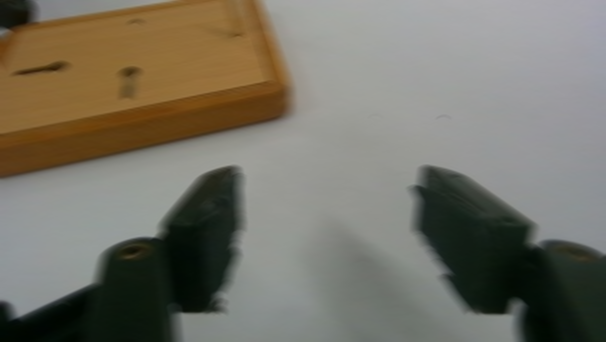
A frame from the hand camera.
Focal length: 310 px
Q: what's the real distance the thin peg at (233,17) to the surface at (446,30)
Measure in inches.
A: 6.1 inches
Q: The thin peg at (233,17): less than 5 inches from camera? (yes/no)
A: No
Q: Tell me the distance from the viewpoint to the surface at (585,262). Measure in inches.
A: 2.4 inches
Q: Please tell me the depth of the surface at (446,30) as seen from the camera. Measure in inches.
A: 9.0 inches
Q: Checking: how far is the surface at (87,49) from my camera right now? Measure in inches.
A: 7.7 inches
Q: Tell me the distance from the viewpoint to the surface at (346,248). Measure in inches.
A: 5.4 inches
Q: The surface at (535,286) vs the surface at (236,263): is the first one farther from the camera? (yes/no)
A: No
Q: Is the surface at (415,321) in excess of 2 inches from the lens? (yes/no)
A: Yes
